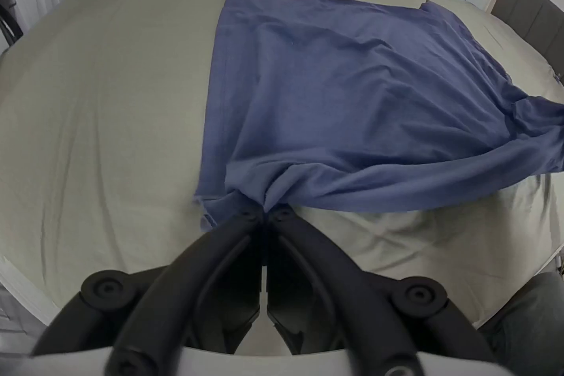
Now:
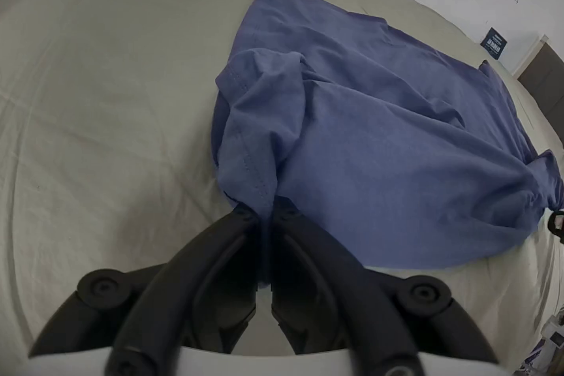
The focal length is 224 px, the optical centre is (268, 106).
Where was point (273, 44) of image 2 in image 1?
[237, 31]
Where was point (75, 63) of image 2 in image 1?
[118, 70]
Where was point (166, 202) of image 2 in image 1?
[190, 115]
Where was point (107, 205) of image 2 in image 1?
[159, 125]
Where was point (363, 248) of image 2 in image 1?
[302, 120]
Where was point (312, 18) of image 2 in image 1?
[262, 8]
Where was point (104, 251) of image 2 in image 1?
[160, 146]
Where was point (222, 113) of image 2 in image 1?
[212, 71]
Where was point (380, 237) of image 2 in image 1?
[312, 114]
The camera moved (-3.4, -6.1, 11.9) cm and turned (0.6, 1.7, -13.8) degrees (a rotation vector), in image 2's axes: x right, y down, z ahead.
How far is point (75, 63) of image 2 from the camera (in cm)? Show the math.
Match in image 1: (118, 70)
Lens distortion: too large to triangulate
Depth by eye ~ 14.6 cm
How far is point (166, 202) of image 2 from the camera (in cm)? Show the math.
Match in image 1: (190, 115)
Lens distortion: too large to triangulate
Depth by eye ~ 10.7 cm
